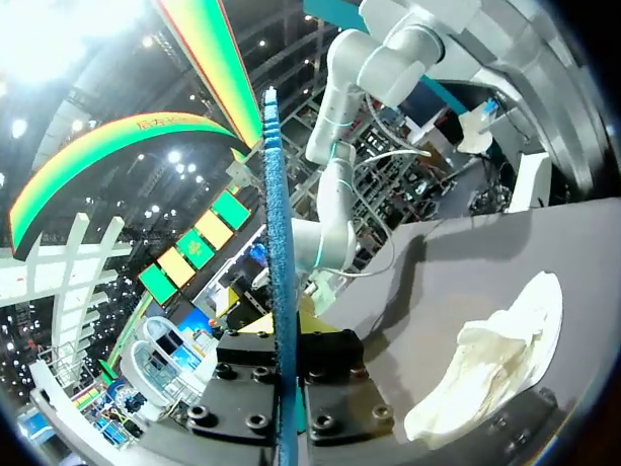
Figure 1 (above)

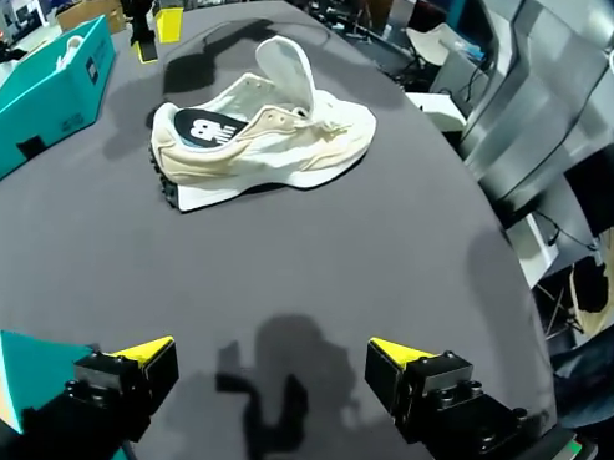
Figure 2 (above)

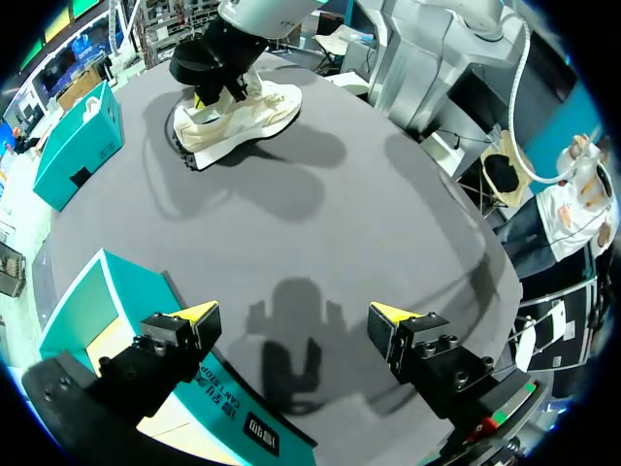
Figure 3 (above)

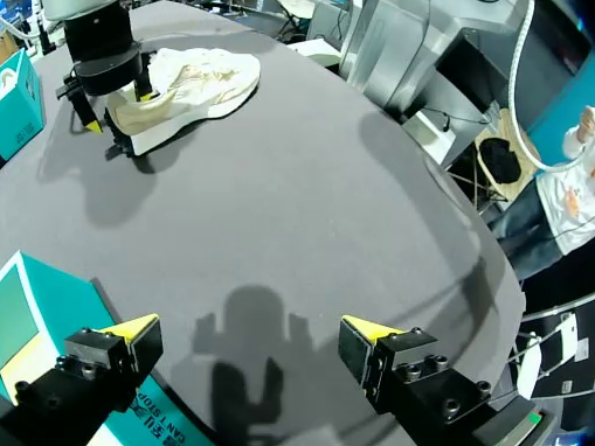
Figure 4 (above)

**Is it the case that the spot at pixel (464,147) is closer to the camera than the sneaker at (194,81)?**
No

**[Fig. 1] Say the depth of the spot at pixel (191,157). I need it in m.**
About 5.39 m

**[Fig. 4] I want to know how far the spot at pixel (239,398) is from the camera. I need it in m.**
About 0.23 m

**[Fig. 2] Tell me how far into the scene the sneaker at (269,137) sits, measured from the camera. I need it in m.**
About 0.25 m

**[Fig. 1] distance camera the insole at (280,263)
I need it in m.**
About 0.06 m

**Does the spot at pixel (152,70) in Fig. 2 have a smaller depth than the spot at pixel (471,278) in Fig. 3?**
No

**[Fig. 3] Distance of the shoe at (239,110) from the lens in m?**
About 0.29 m

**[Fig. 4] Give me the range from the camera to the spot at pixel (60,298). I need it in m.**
About 0.14 m

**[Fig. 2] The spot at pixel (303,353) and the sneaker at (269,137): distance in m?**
About 0.22 m

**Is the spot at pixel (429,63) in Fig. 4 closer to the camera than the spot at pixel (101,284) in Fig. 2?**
No

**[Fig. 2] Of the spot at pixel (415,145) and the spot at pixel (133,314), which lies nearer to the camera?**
The spot at pixel (133,314)

